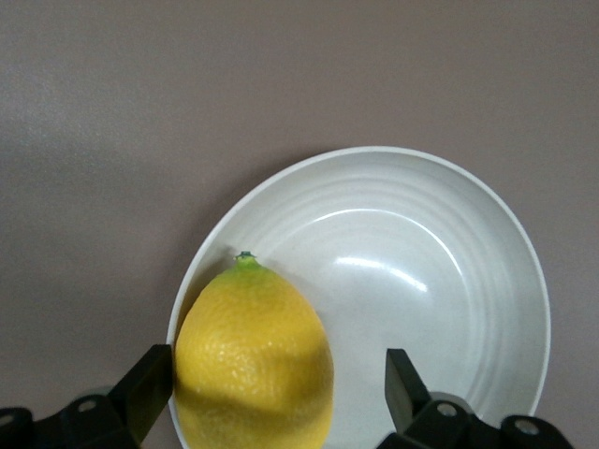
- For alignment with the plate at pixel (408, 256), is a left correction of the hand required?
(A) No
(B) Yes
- A
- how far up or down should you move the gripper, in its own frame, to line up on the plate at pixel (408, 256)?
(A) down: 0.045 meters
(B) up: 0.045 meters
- B
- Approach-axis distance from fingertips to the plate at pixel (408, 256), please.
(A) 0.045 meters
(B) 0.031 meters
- B
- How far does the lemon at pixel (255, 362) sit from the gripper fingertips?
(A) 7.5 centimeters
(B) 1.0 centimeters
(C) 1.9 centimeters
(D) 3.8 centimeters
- D
